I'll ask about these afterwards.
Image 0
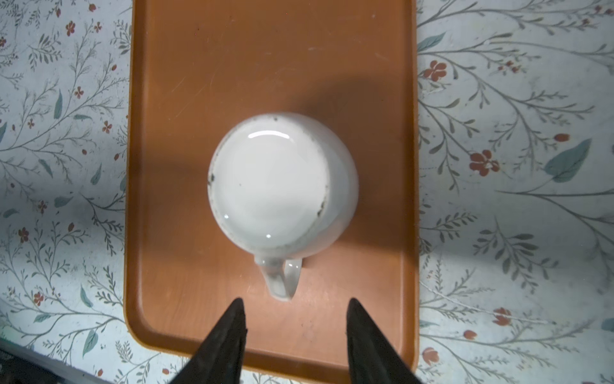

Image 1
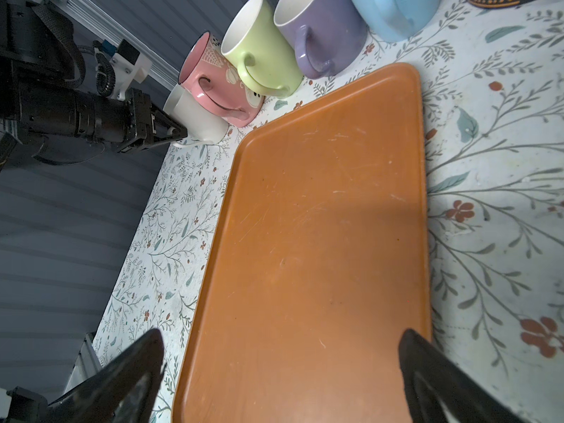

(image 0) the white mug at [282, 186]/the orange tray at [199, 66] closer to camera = The white mug
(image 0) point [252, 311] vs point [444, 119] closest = Point [444, 119]
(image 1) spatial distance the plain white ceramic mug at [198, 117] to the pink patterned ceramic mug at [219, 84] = 3.4 inches
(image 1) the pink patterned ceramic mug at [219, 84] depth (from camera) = 13.7 inches
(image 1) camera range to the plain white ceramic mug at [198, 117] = 16.3 inches
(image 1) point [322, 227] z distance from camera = 9.3 inches
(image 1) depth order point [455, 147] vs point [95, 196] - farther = Point [95, 196]
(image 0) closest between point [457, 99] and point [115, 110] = Point [457, 99]
